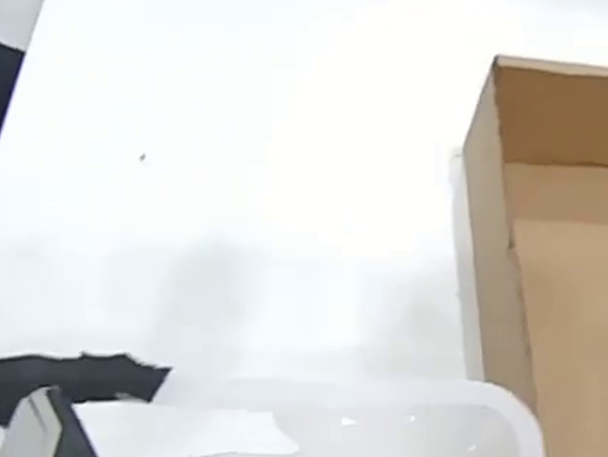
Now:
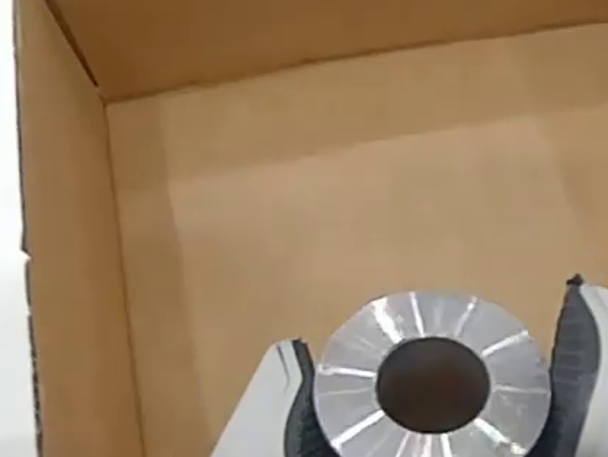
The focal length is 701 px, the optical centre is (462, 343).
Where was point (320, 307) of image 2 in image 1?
[598, 328]
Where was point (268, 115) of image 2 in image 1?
[569, 194]
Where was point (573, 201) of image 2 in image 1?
out of view
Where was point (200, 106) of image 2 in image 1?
[527, 178]
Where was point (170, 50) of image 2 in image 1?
[527, 140]
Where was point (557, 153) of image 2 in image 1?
out of view
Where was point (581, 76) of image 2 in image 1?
out of view
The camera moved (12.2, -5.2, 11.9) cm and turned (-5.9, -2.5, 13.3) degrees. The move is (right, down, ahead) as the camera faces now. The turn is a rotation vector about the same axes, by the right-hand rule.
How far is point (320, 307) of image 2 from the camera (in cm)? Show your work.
Same point in image 1: (598, 328)
Lens distortion: small
Corrected for the turn = (598, 328) rotated by (5.9, 2.5, -13.3) degrees = (616, 220)
Disparity in x = 616 - 320 = 296 px
Pixels from centre = 616 - 462 = 154 px
Depth = (focal length × move right - pixels from centre × move ahead) / disparity = (701 × 12.2 - 154 × 11.9) / 296 = (8552.2 - 1832.6) / 296 = 6719.6 / 296 = 22.7 cm
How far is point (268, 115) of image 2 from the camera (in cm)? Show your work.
Same point in image 1: (569, 194)
Lens distortion: small
Corrected for the turn = (569, 194) rotated by (5.9, 2.5, -13.3) degrees = (557, 91)
Disparity in x = 557 - 268 = 289 px
Pixels from centre = 557 - 462 = 95 px
Depth = (focal length × move right - pixels from centre × move ahead) / disparity = (701 × 12.2 - 95 × 11.9) / 289 = (8552.2 - 1130.5) / 289 = 7421.7 / 289 = 25.7 cm
